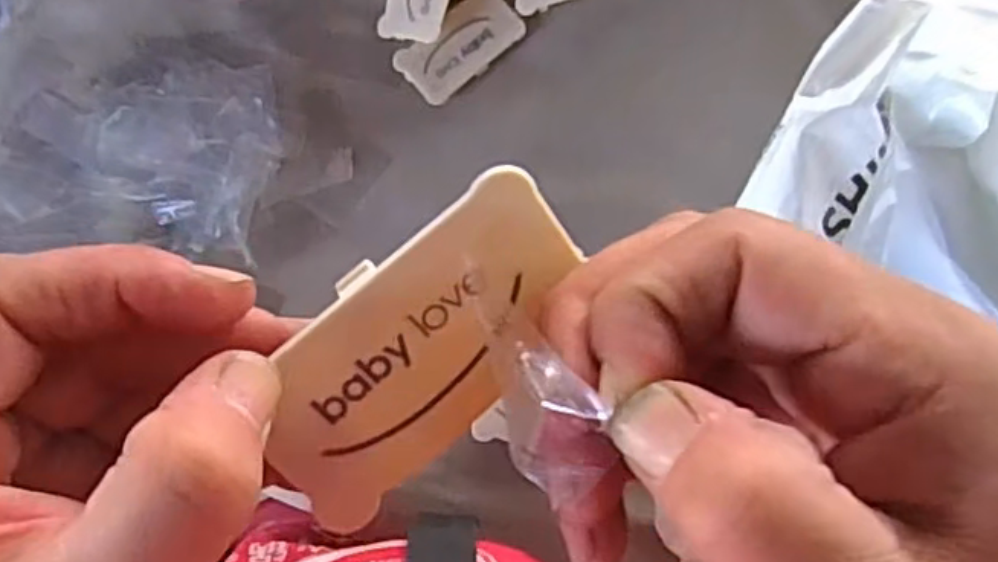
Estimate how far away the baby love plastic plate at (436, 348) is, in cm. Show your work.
Endpoints: (272, 470), (555, 214)
True size ≈ 7.5 cm
Apparent size = √((555 - 272)² + (470 - 214)²) = 382 px
Focal length ≈ 920 px
Distance from the camera = focal length × true size / apparent size = 920 × 7.5 / 382 = 18.1 cm
